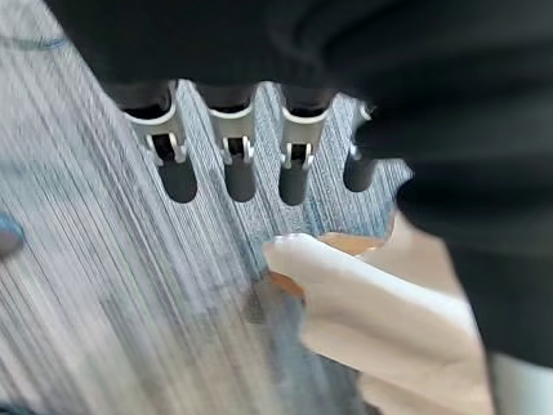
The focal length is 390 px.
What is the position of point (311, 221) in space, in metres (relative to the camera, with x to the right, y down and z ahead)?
(0.061, 0.025, 0.685)

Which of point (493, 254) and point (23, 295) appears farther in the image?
point (23, 295)

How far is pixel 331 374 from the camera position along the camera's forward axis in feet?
2.365

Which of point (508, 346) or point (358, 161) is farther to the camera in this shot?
point (358, 161)

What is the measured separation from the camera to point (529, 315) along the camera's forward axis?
2.37 inches

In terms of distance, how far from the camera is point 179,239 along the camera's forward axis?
60.7 cm

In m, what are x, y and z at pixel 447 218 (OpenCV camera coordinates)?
(0.027, 0.002, 0.063)

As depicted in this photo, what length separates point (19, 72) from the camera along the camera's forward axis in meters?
0.512

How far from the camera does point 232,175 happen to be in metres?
0.182

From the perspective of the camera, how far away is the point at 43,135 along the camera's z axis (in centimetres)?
52.7

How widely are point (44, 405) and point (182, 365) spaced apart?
20.1 centimetres

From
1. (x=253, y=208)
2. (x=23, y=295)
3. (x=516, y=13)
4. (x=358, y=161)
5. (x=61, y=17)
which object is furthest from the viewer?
(x=253, y=208)

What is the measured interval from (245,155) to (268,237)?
49.5cm

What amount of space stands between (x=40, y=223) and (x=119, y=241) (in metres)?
0.104

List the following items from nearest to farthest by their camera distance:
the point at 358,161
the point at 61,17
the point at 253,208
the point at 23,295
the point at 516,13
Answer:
1. the point at 516,13
2. the point at 61,17
3. the point at 358,161
4. the point at 23,295
5. the point at 253,208

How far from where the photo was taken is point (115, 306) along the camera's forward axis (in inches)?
22.83

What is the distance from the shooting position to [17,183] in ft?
1.706

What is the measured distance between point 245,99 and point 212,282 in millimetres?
525

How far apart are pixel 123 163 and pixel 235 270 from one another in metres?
0.240

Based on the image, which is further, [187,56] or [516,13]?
[187,56]

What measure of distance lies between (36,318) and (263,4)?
60.7 cm

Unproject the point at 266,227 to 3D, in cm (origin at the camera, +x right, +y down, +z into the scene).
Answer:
(-1.8, 3.4, 65.6)

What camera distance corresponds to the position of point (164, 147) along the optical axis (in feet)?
0.467
